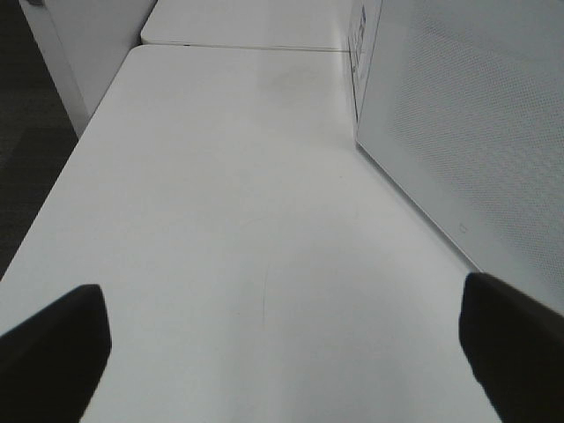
Q1. Find the distance between pixel [289, 137] and the camera.
A1. 22.3 inches.

Q2. What is the depth separation between pixel [175, 196] and pixel [21, 175], the farther of the two?
A2. 40.0 inches.

Q3. quick check: pixel [100, 256] or pixel [463, 142] closer to cam?
A3. Pixel [463, 142].

Q4. From pixel [289, 137], how far is pixel [547, 31]?
A4. 12.9 inches.

